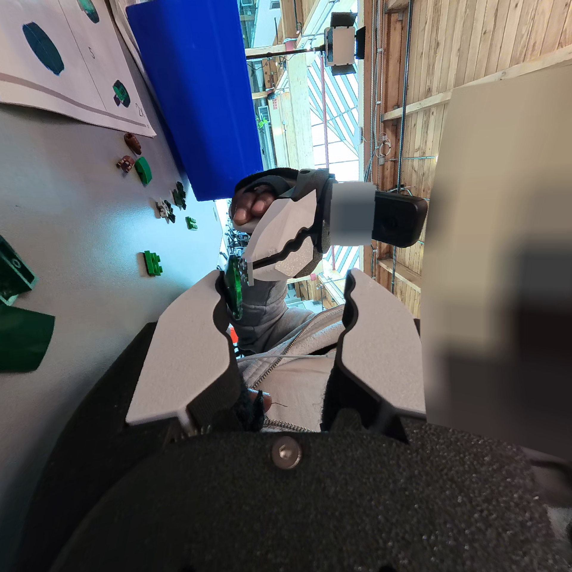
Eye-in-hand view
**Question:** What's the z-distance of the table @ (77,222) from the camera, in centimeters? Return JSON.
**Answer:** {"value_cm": 10.8}

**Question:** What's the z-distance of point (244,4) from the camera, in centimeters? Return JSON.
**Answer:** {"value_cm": 486.7}

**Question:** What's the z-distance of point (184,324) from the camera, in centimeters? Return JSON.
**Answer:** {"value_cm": 8.9}

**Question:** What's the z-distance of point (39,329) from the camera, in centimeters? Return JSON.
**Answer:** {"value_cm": 7.3}

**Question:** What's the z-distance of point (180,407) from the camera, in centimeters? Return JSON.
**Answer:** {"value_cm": 6.2}

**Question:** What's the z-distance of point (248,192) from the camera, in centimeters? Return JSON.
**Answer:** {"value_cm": 19.0}

